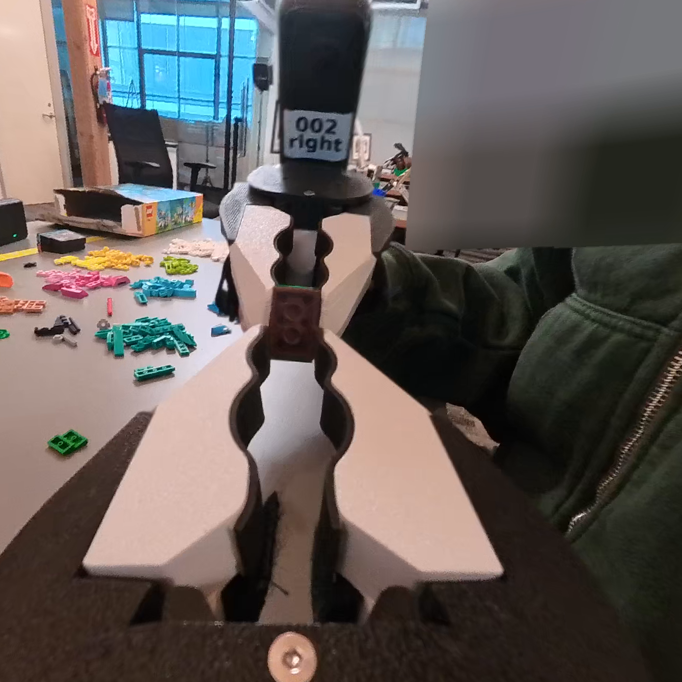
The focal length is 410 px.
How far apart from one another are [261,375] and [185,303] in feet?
1.277

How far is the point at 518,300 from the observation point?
1.206 feet

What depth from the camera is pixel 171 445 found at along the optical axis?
0.263 feet

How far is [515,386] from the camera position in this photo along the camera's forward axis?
0.299m

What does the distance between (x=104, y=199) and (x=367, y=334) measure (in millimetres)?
669

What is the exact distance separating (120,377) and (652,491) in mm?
327

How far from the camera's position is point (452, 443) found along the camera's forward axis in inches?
3.53

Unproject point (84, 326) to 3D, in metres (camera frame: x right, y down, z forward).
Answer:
(-0.252, -0.014, 0.374)

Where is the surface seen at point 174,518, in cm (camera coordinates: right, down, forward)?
(-2.9, 3.1, 6.5)

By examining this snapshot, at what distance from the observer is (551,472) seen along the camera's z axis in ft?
0.848

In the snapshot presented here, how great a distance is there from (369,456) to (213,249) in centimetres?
70.0

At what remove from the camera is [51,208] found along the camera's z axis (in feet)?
13.429

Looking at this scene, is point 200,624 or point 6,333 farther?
point 6,333

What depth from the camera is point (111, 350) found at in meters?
0.341

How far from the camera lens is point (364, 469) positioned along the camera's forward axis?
80 millimetres

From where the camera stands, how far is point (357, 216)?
226mm

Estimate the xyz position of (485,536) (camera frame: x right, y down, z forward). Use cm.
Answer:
(2.4, 3.3, 7.0)

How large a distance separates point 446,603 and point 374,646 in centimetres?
1.5

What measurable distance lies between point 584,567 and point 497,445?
0.984 ft
